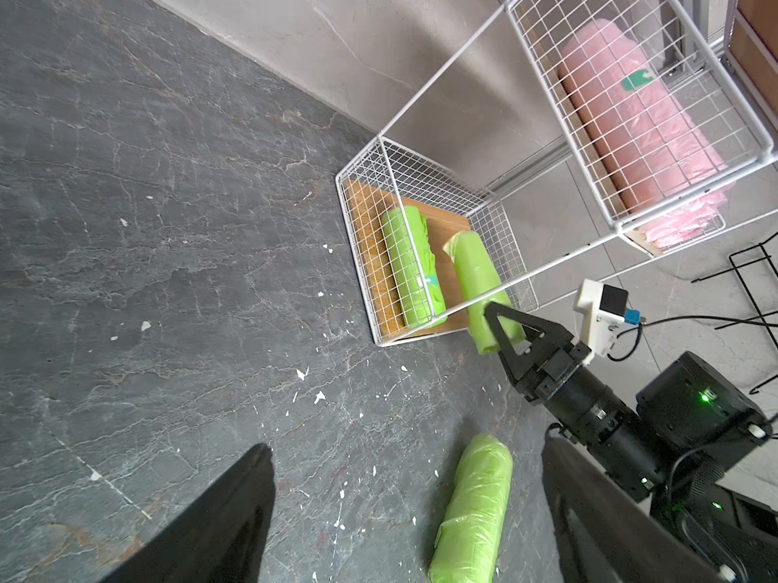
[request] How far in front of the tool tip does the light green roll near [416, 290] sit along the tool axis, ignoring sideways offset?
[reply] 226 millimeters
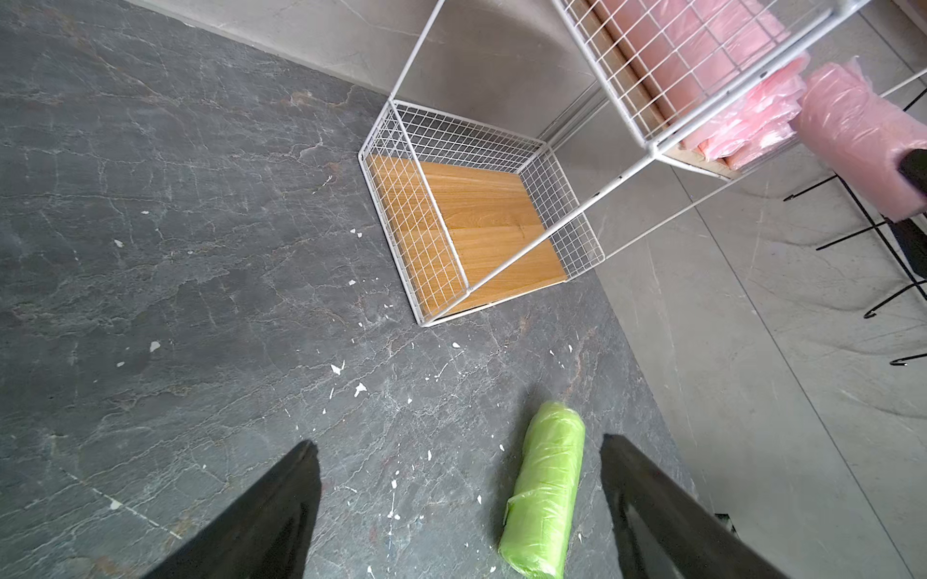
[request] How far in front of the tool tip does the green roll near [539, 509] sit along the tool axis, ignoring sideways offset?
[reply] 98 millimeters
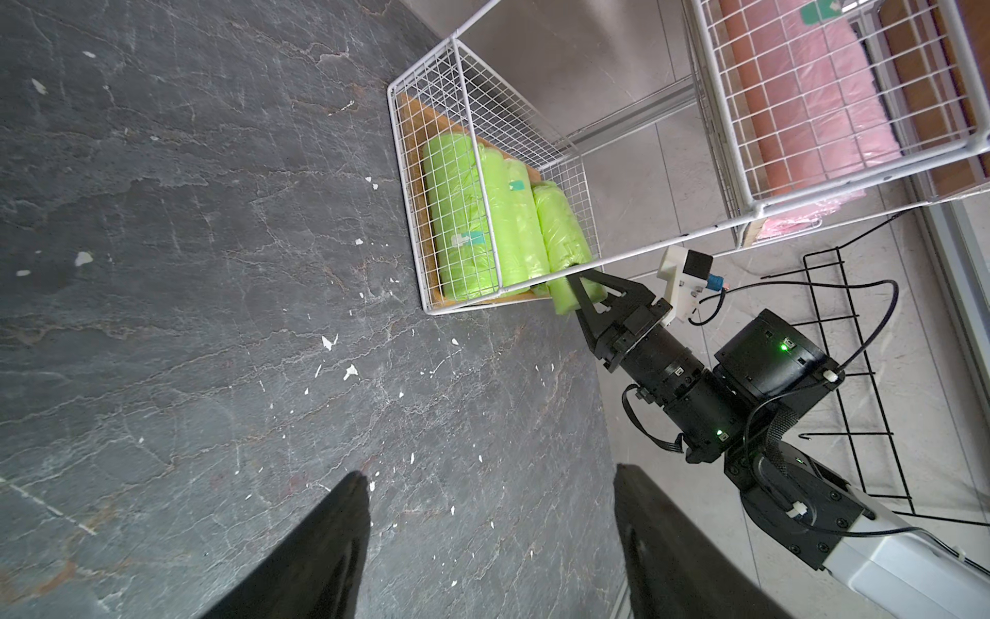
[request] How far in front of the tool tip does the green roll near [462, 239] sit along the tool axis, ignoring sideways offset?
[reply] 215 millimeters
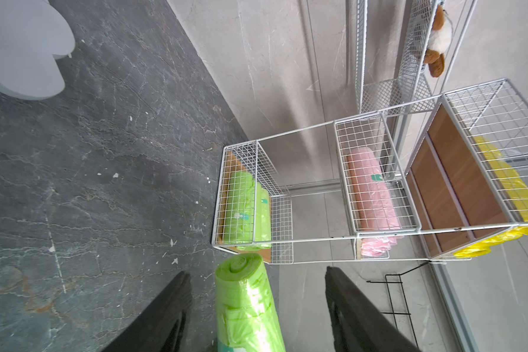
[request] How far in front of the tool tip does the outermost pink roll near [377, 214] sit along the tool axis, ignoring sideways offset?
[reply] 165 millimeters
